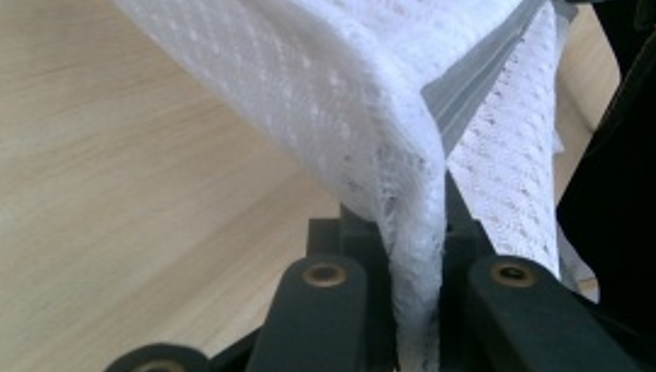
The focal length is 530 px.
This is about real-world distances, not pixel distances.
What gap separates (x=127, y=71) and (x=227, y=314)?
0.073 meters

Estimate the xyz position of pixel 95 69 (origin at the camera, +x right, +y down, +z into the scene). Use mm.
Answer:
(-61, -31, 138)

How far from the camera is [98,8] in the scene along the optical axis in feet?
0.463

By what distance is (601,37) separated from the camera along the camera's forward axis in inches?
19.67

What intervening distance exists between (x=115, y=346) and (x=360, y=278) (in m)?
0.082

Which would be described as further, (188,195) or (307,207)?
(307,207)

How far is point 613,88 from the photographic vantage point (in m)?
0.483

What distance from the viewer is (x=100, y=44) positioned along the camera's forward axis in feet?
0.459

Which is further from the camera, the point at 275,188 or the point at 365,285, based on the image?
the point at 275,188

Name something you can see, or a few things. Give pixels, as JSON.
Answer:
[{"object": "white mesh", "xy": [334, 23]}]

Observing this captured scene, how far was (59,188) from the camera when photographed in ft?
0.414

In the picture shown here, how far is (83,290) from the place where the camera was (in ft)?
0.411

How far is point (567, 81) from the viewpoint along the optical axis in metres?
0.400

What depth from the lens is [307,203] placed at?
0.589 ft

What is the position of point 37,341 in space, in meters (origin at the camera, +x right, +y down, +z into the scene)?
(-0.063, 0.034, 0.117)

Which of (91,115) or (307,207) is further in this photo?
(307,207)
